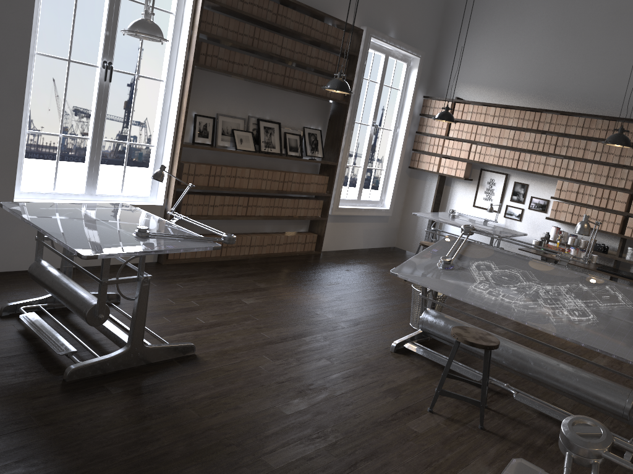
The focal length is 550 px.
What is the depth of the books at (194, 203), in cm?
588.8
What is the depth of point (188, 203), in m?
5.799
